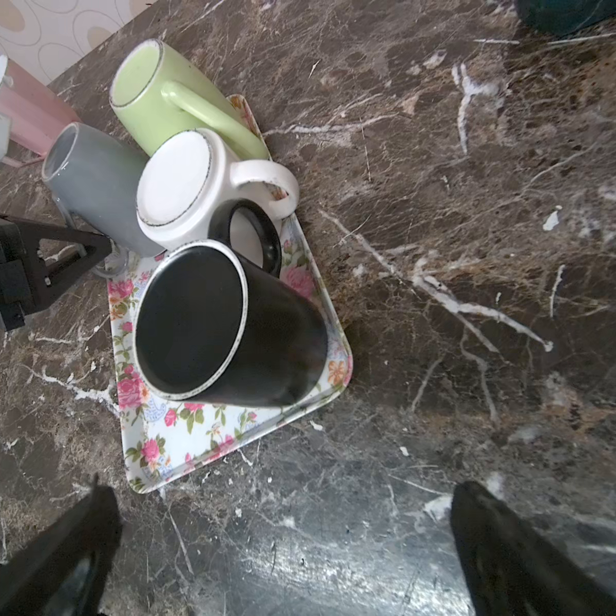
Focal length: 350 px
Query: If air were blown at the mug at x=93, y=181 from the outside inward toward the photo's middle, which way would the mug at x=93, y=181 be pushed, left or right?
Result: right
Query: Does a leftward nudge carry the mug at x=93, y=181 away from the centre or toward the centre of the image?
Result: away from the centre
